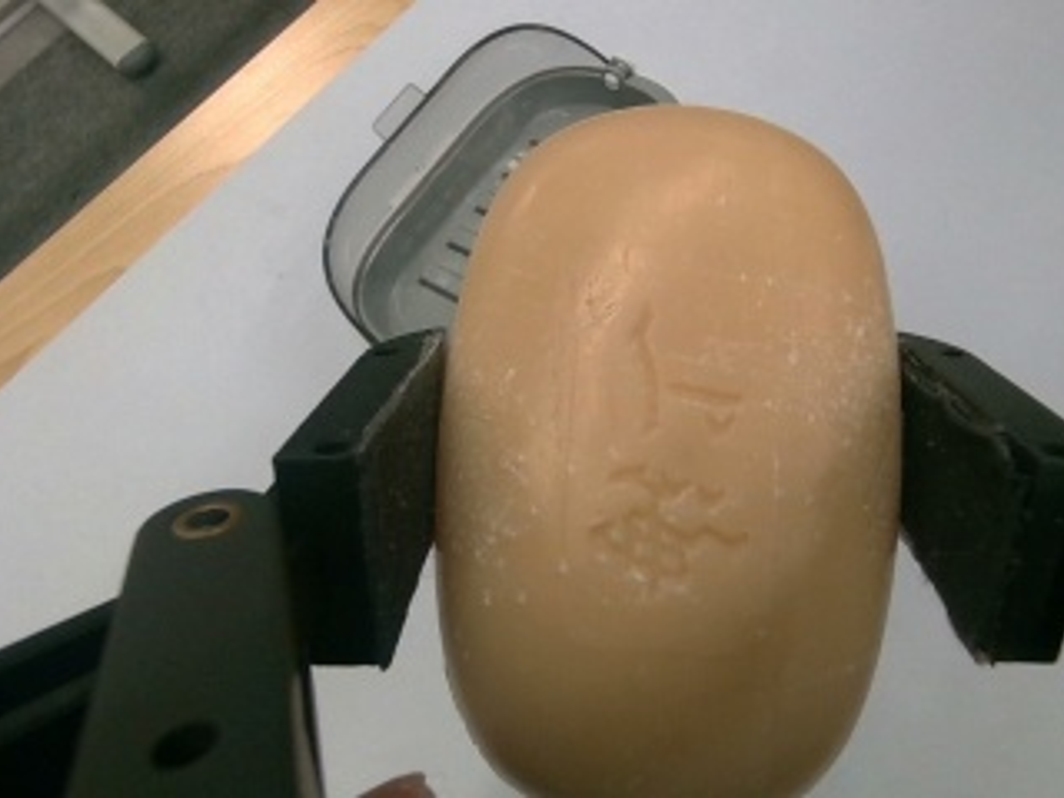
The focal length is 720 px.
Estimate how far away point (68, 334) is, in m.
0.286
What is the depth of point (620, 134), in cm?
9.5
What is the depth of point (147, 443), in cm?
26.8
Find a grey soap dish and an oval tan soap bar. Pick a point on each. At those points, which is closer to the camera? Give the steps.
Grey soap dish: pixel (443, 234), depth ≈ 25.0 cm
Oval tan soap bar: pixel (666, 450), depth ≈ 8.0 cm
Comparison: 8.0 < 25.0
Closer: oval tan soap bar
